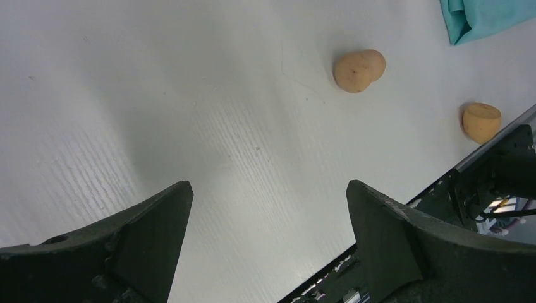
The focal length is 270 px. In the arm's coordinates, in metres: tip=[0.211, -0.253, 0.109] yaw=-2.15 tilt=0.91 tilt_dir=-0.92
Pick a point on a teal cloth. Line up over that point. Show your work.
Teal cloth: pixel (477, 18)
Where the gripper would land: (225, 169)
Error right in the picture ~ 0.297 m
Error up in the picture ~ 0.169 m
Picture right, in the arm's axes = (cos(yaw), sin(yaw)) = (cos(-2.15), sin(-2.15)) = (-0.547, -0.837)
Picture up, in the arm's axes = (-sin(yaw), cos(yaw)) = (0.837, -0.547)
Move = error right * picture right + error up * picture up = 0.297 * (-0.547, -0.837) + 0.169 * (0.837, -0.547) = (-0.021, -0.341) m
Goal = tip + move = (0.211, -0.253) + (-0.021, -0.341) = (0.190, -0.594) m
Distance to move = sqrt((-0.021)**2 + (-0.341)**2) = 0.342 m
Lined up already (within 0.02 m)? 0.342 >= 0.02, so no
